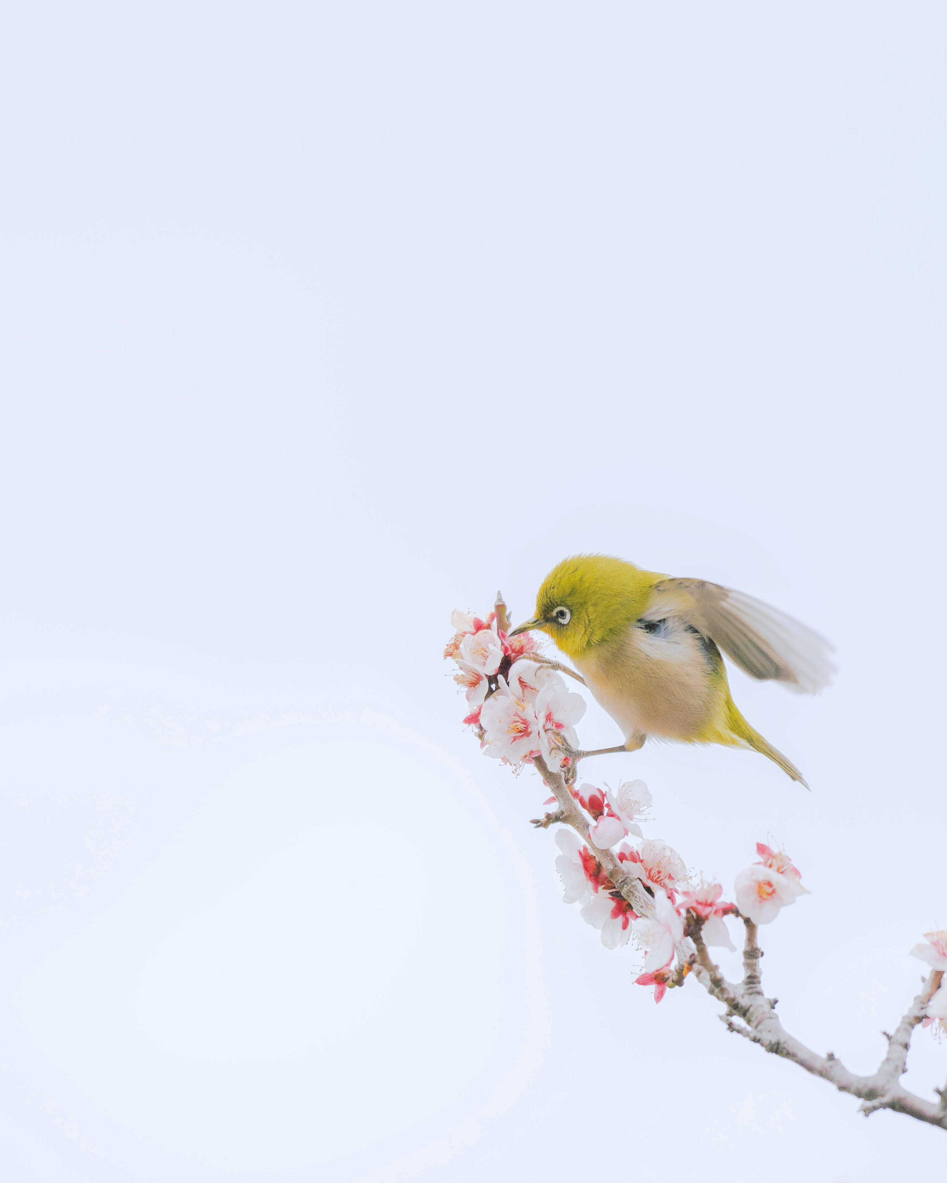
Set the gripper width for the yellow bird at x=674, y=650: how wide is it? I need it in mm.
about 57 millimetres
